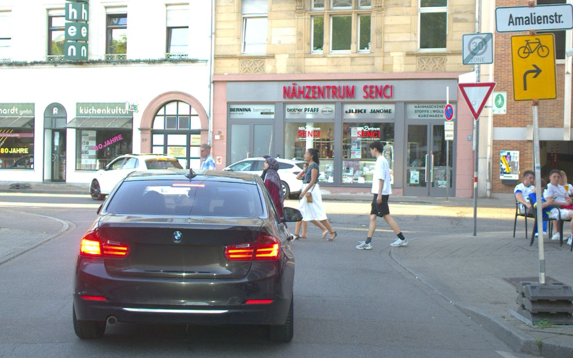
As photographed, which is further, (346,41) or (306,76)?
(346,41)

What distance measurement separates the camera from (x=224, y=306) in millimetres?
8419

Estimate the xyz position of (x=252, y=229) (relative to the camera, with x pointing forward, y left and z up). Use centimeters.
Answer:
(866, 26, -38)

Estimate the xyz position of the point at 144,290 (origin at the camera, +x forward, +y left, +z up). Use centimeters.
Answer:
(846, 105, -82)

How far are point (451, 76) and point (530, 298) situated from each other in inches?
1171

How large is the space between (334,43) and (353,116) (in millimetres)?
2897

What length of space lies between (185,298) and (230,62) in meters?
37.7

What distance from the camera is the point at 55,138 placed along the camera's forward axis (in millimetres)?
48738

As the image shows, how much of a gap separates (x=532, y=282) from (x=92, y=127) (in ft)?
116

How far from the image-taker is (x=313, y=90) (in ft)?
146

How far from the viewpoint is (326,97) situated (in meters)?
44.2

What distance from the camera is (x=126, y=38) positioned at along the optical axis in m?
48.0

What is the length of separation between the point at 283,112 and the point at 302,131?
179 centimetres

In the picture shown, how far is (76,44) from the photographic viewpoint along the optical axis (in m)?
49.1

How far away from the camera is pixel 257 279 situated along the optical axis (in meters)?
8.52

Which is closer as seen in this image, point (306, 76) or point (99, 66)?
point (306, 76)

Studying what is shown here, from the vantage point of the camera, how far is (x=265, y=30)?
49179 mm

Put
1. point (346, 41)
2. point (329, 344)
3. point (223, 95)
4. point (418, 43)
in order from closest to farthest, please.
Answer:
point (329, 344), point (418, 43), point (223, 95), point (346, 41)

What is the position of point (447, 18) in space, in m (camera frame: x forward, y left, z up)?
(49.04, -6.88, 6.84)

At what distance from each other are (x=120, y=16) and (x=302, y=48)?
8546 mm

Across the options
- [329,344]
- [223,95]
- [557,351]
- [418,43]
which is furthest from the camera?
[223,95]

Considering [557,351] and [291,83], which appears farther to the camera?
[291,83]

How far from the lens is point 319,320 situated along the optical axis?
11008mm
